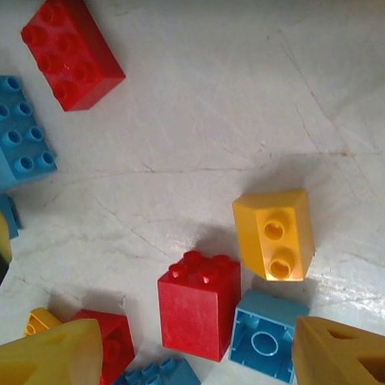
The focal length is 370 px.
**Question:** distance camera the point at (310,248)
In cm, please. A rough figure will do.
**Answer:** Maybe 16cm.

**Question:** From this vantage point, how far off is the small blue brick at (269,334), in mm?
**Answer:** Looks like 170mm.

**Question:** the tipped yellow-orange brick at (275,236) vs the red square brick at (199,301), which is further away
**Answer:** The red square brick is deeper.

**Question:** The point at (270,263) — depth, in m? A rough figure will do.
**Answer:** The camera is 0.15m from the point at (270,263).

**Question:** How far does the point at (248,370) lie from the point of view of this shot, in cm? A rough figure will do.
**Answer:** Approximately 21cm.

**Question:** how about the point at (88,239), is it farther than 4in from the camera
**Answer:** Yes.

